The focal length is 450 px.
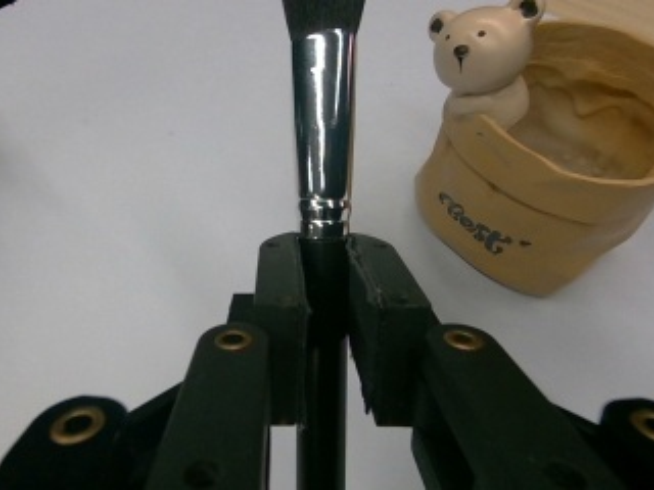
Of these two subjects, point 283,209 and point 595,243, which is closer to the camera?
point 595,243

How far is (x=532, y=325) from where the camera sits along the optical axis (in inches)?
7.41

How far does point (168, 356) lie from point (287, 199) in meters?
0.097

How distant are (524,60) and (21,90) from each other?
33.0 centimetres

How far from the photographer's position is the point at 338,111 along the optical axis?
86mm

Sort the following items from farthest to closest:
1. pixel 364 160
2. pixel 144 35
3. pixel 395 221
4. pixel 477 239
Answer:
pixel 144 35 > pixel 364 160 > pixel 395 221 > pixel 477 239

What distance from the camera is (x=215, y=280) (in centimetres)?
21.0

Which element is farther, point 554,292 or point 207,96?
point 207,96

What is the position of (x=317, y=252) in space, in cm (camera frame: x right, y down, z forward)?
(-0.2, 0.1, 8.9)

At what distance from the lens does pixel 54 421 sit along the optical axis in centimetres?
5.2

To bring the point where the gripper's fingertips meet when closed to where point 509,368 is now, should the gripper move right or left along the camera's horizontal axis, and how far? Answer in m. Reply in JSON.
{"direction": "right", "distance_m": 0.026}

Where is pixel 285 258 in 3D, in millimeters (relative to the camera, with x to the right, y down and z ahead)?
(-8, 3, 86)

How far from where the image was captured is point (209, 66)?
29.6 cm

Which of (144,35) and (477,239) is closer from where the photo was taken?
(477,239)

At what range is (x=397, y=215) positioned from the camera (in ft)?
0.725

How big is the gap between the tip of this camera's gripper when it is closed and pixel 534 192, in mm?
75

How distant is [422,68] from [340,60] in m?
0.213

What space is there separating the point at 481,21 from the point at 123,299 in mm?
186

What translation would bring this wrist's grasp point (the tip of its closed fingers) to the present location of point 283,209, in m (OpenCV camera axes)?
(-0.021, -0.025, 0.116)

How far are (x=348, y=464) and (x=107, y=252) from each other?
15.6 centimetres

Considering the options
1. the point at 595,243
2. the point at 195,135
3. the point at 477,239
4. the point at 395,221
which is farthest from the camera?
the point at 195,135

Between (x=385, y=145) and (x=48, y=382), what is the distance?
8.01 inches

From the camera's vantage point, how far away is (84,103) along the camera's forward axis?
0.945 ft

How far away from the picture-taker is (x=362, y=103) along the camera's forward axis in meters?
0.265

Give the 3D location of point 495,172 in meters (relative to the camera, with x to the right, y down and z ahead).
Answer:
(0.054, -0.024, 0.149)

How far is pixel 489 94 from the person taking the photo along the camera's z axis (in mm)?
141

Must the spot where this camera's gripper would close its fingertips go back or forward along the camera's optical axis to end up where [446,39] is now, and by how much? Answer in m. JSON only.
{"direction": "forward", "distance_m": 0.023}
